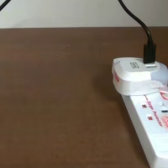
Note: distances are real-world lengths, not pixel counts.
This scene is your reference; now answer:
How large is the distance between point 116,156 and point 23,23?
0.389 metres

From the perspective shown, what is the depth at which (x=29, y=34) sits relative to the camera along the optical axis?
0.576m

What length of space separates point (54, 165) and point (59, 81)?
0.534 feet

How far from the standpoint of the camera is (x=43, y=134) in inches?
13.44

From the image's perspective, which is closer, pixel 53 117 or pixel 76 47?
pixel 53 117

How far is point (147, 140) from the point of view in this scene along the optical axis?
1.049ft

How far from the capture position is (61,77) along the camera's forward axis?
449 mm

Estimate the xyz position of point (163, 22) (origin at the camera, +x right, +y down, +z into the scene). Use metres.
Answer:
(0.185, -0.146, 0.659)

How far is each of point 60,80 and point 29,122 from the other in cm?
10.8

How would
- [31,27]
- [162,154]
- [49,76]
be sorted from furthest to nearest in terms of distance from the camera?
[31,27], [49,76], [162,154]

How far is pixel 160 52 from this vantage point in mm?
551

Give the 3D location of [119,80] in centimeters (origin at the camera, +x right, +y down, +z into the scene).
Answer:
(4.6, -0.5, 37.5)

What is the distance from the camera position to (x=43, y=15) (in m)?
0.595

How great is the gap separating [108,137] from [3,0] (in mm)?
381

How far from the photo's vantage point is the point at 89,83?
0.441 metres

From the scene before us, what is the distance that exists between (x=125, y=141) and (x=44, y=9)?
362 mm

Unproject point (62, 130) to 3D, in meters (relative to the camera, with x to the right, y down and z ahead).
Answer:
(-0.028, 0.058, 0.350)

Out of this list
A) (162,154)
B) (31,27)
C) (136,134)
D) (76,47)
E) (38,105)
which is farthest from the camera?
(31,27)

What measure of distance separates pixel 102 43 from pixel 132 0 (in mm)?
131

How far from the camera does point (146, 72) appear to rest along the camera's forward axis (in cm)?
37.2

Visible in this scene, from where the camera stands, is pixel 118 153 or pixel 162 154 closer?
pixel 162 154

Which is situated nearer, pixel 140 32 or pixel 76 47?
pixel 76 47

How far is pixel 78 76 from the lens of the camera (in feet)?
1.493
